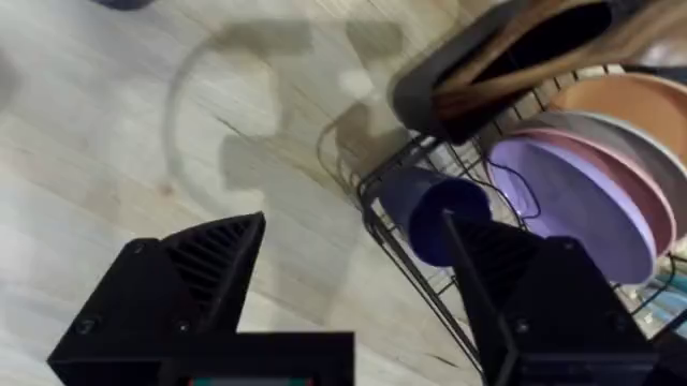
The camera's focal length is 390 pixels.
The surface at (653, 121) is 11.8 cm above the table.
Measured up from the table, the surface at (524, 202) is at 2.6 cm.
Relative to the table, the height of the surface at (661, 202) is 16.5 cm.
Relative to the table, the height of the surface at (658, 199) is 16.5 cm.
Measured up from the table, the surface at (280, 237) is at 0.0 cm.
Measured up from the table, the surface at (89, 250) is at 0.0 cm.
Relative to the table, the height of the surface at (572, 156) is 13.3 cm.
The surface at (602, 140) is 13.4 cm above the table.
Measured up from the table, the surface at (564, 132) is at 11.3 cm.
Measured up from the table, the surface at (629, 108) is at 10.5 cm.
